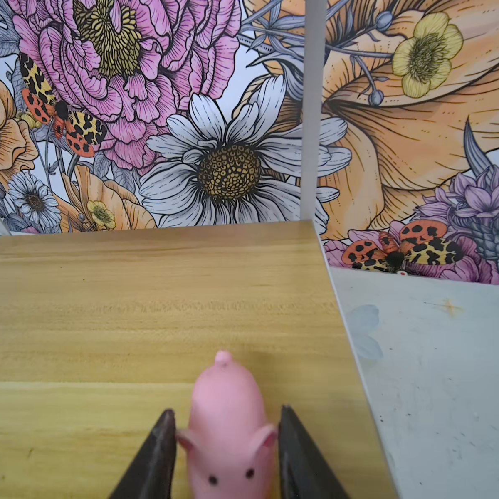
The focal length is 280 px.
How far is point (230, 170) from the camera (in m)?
0.423
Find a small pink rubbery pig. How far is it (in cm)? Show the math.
Location: (227, 439)
Endpoints: (188, 424), (273, 424)
Size in pixels = 273 - 188 = 85 px
Actual size ≈ 2.7 cm
Distance = focal length · actual size / size in pixels = 280 · 2.7 / 85 = 8.9 cm
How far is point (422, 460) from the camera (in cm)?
23.7
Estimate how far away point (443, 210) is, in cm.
36.4
